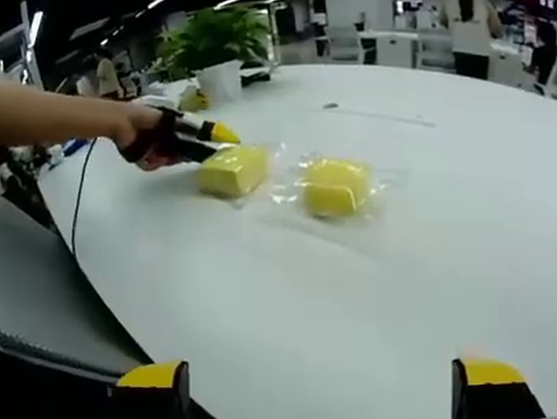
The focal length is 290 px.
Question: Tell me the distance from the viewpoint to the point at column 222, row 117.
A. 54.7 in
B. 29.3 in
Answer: B

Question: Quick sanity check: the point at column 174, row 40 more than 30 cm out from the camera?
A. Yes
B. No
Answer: A

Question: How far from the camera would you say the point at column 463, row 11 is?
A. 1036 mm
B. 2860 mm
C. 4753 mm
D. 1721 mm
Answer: D

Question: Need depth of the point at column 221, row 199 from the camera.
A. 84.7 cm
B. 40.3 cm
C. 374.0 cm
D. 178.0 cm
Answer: B

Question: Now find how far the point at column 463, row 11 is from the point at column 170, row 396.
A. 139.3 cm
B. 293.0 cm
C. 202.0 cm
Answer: B

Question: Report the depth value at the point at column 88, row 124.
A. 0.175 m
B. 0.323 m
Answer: B

